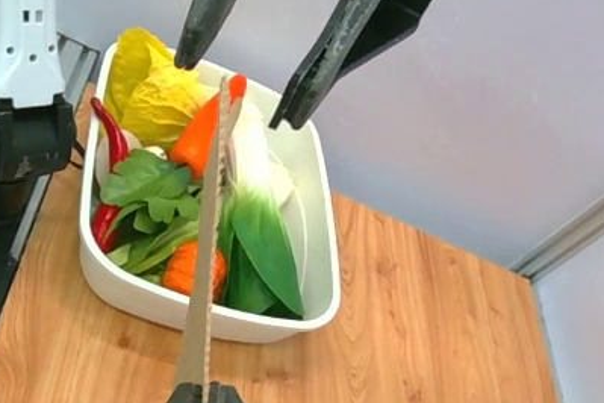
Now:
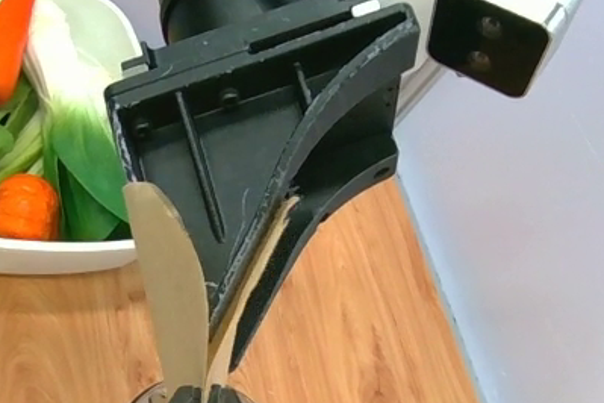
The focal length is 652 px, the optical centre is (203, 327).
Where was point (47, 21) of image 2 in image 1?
[248, 120]
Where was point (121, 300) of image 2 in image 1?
[259, 374]
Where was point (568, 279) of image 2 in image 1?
out of view
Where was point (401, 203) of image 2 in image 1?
[543, 347]
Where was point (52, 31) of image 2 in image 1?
[250, 128]
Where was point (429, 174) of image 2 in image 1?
[576, 324]
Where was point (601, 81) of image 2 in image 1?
out of view
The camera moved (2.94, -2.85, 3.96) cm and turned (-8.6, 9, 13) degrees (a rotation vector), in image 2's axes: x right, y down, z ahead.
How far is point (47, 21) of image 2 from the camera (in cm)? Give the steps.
Same point in image 1: (248, 120)
Lens distortion: small
Without the rotation = (248, 120) rotated by (8.6, -9, -13) degrees = (83, 11)
Parallax in x = 83 - 47 = 36 px
Pixels from centre = 83 - 203 = -120 px
Depth = (focal length × move right - pixels from centre × move ahead) / parallax = (652 × 2.94 - (-120) × 3.96) / 36 = (1916.88 - (-475.2)) / 36 = 2392.08 / 36 = 66.4 cm
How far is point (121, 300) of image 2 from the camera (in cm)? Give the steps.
Same point in image 1: (259, 374)
Lens distortion: small
Without the rotation = (259, 374) rotated by (8.6, -9, -13) degrees = (155, 274)
Parallax in x = 155 - 121 = 34 px
Pixels from centre = 155 - 203 = -48 px
Depth = (focal length × move right - pixels from centre × move ahead) / parallax = (652 × 2.94 - (-48) × 3.96) / 34 = (1916.88 - (-190.08)) / 34 = 2106.96 / 34 = 62.0 cm
